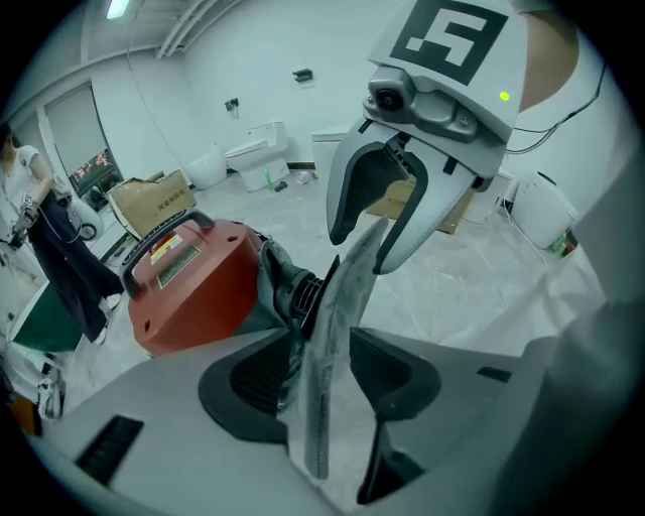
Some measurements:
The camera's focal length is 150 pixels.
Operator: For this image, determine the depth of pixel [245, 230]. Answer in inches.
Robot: ~7.0 in.
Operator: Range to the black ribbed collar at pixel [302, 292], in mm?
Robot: ~151 mm.
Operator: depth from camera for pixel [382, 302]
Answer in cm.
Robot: ~54.6 cm.
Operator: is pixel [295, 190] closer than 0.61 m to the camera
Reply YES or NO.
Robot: NO.
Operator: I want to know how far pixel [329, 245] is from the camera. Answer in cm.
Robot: ~78.4 cm.
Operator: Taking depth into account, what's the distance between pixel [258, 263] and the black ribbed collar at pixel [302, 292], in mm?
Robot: ~62 mm.
